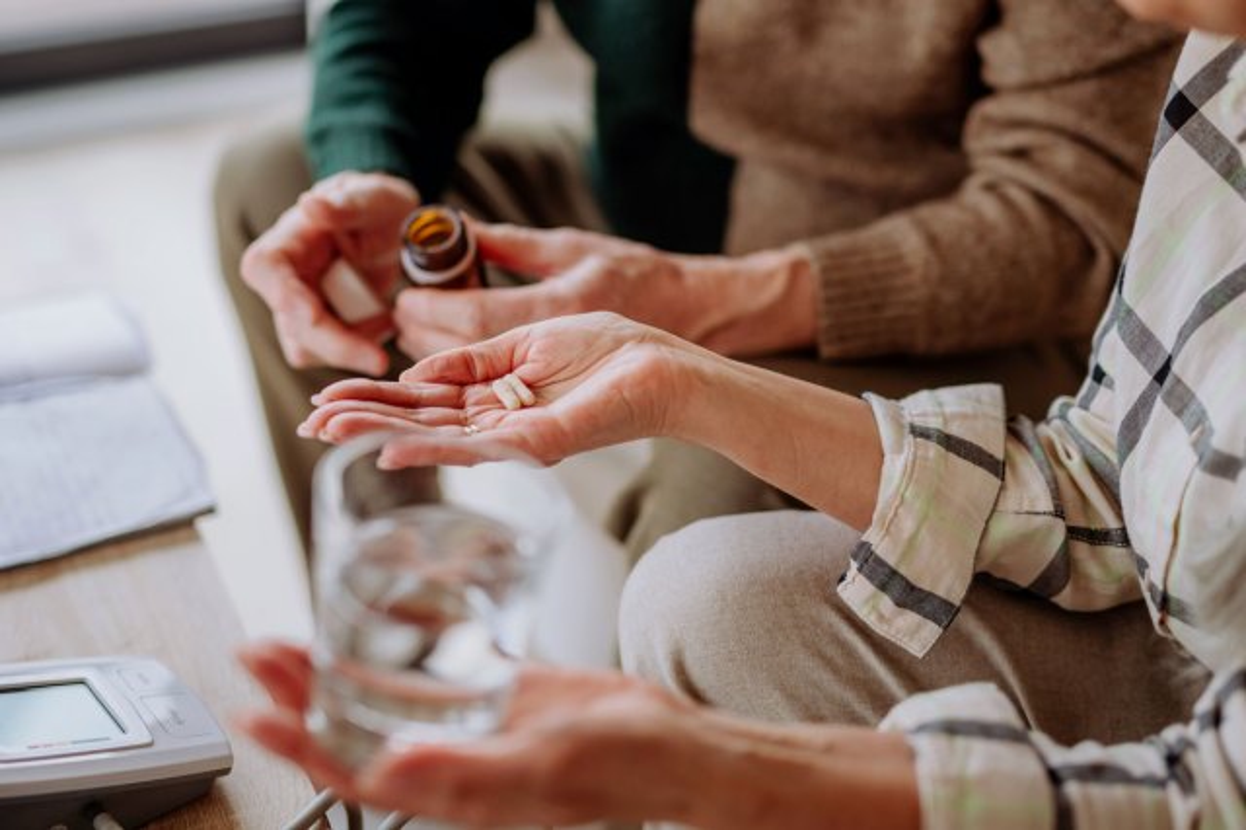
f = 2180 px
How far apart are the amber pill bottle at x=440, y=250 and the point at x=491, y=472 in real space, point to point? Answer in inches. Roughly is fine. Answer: 13
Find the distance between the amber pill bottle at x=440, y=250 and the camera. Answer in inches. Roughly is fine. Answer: 51
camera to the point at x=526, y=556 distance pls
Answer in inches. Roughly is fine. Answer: 37
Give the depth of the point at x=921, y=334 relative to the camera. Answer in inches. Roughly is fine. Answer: 54
